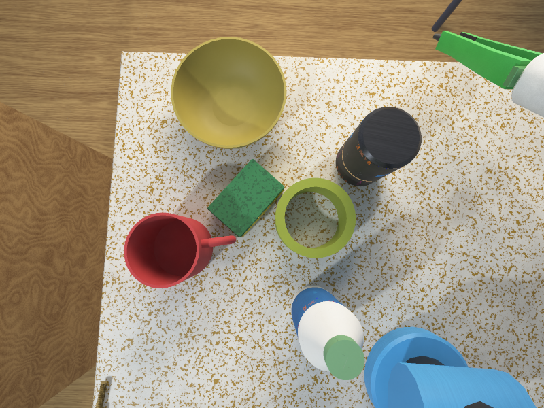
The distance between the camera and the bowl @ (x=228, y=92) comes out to 18.0 inches.
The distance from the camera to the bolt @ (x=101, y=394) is 16.1 inches.
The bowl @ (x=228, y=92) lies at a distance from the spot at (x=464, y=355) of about 18.7 inches.
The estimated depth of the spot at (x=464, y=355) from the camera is 16.8 inches.
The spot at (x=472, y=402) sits 11.4 inches from the camera.
